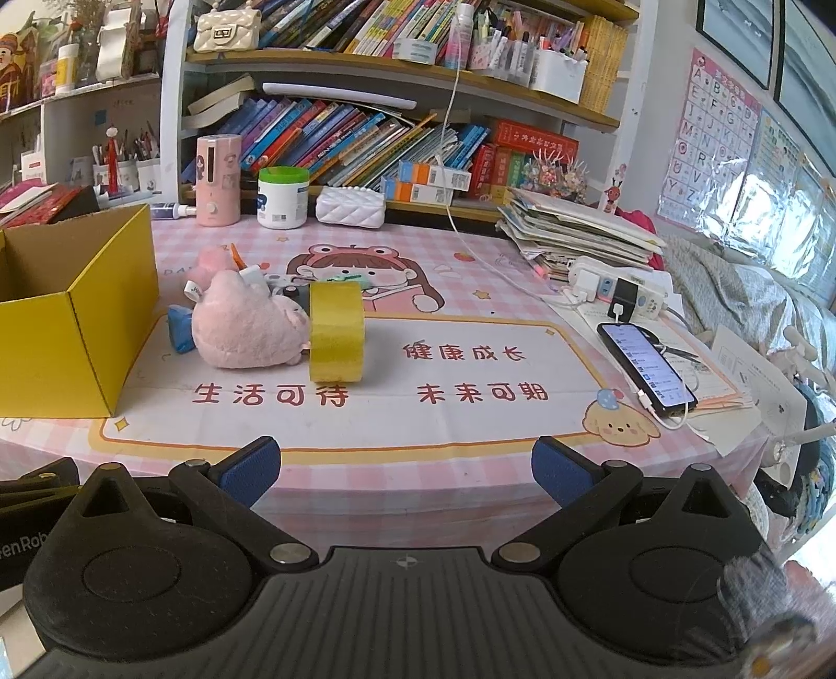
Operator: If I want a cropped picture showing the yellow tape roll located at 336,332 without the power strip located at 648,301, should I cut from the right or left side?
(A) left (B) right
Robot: (B) right
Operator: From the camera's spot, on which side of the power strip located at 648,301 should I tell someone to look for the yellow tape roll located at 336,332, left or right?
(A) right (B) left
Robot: (B) left
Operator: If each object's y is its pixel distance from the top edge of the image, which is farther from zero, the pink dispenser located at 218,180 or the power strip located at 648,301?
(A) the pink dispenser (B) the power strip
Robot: (B) the power strip
